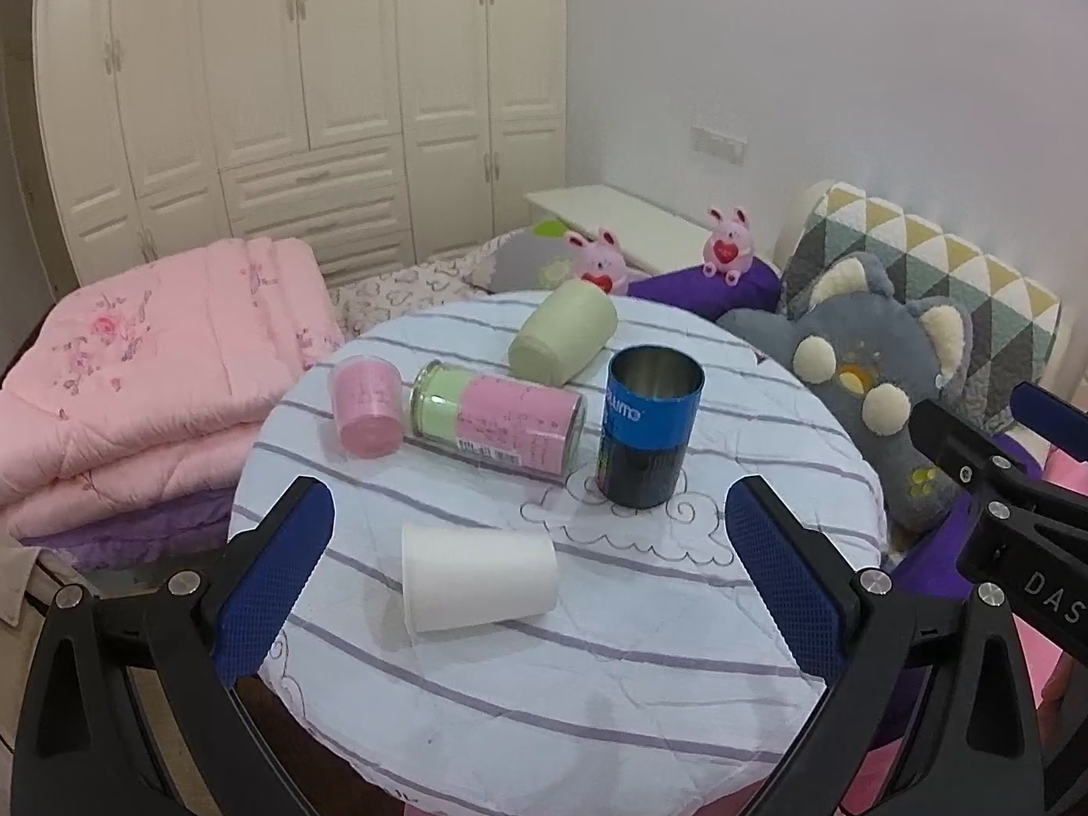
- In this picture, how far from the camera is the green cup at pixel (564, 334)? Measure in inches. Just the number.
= 17.5
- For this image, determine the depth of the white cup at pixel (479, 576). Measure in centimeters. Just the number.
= 23.2
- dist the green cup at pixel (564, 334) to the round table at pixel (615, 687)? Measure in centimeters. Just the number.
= 30.6
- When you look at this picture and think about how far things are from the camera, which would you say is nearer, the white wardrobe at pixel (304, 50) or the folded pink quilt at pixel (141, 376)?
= folded pink quilt
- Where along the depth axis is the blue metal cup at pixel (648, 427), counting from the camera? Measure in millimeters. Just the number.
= 294
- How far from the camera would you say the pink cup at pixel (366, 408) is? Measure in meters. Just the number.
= 0.367
